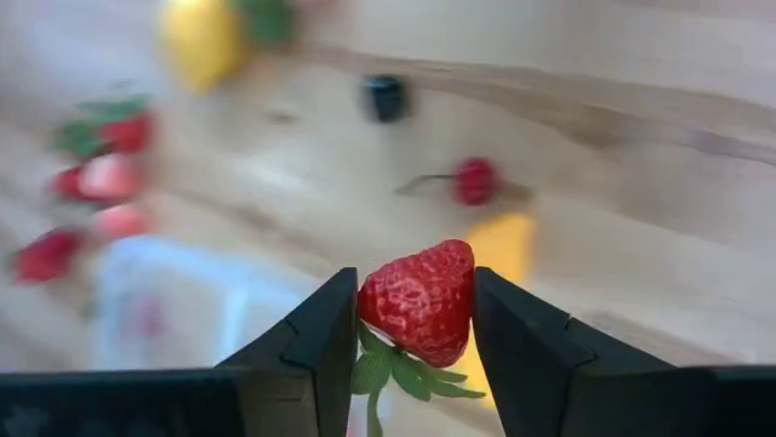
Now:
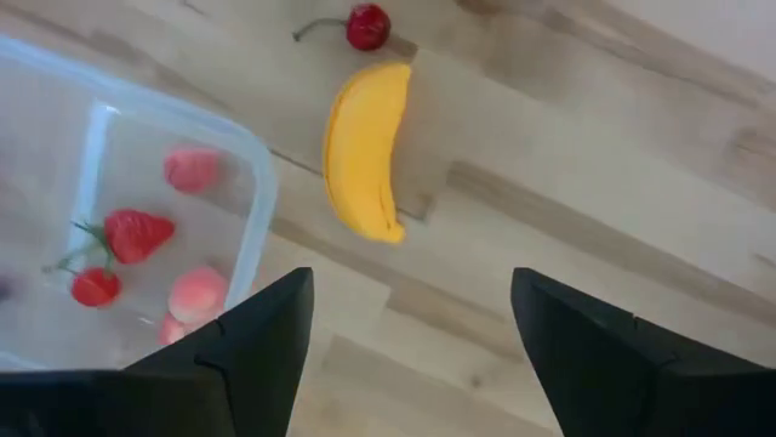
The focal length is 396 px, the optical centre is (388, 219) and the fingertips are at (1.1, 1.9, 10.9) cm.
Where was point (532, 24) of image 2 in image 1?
[674, 150]
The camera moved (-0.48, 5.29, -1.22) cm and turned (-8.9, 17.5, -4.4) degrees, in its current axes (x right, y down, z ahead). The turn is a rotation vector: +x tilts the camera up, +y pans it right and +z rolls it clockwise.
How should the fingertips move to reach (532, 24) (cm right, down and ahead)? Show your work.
Match in image 1: (674, 150)
Lens distortion: small
Corrected for the turn = (674, 150) rotated by (8.9, -17.5, 4.4) degrees = (531, 115)
Disparity in y = 115 − 24 = 91 px
Pixels from centre = 115 − 219 = -104 px
Depth = (focal length × move down − pixels from centre × move ahead) / disparity = (396 × 5.29 − (-104) × (-1.22)) / 91 = (2094.84 − 126.88) / 91 = 1967.96 / 91 = 21.6 cm
Right of the camera = (x − centre x) × depth / focal length = (532 − 388) × 21.6 / 396 = 7.9 cm
Down from the camera = (y − centre y) × depth / focal length = (24 − 219) × 21.6 / 396 = -10.6 cm
Offset = (right, down, depth) − fingertips = (7.9, -10.6, 21.6) − (1.1, 1.9, 10.9) = (6.8, -12.5, 10.7) cm
Would the fingertips close on that exact spot? no
